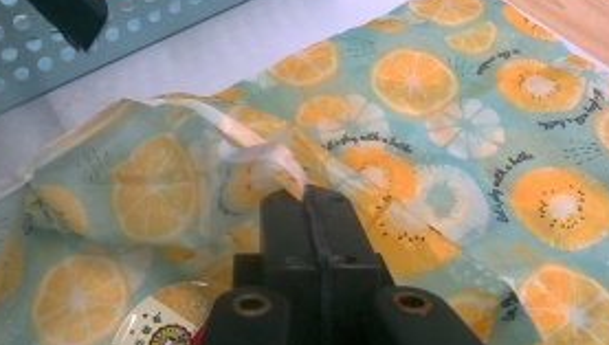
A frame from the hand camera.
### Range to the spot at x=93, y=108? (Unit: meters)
0.287 m

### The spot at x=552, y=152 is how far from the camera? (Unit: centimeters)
27.0 cm

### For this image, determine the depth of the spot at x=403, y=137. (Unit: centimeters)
27.9 cm

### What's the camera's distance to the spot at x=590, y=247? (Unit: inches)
9.5 in

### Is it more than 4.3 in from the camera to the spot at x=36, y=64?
yes

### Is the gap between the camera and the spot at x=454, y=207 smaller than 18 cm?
no

